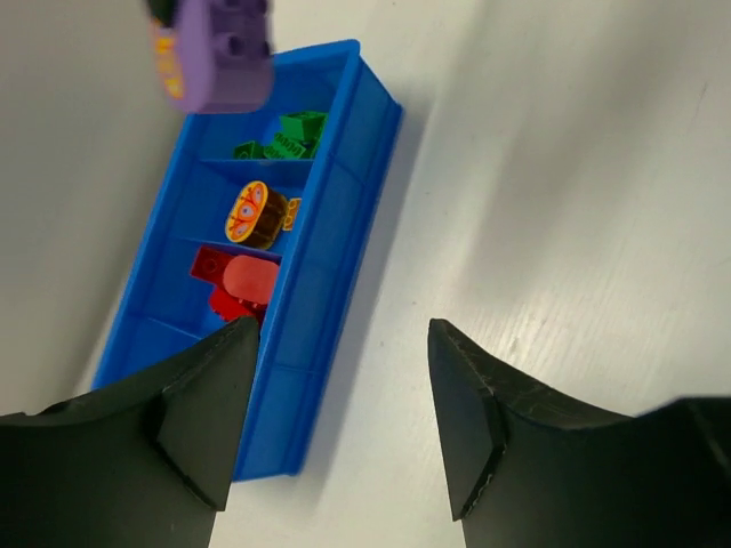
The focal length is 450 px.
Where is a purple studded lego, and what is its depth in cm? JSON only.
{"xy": [211, 46], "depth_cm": 16.3}
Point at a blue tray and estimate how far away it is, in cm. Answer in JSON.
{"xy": [163, 314], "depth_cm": 44.2}
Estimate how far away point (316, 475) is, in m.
0.35
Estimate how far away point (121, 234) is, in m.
0.58
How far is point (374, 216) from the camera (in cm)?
39.1
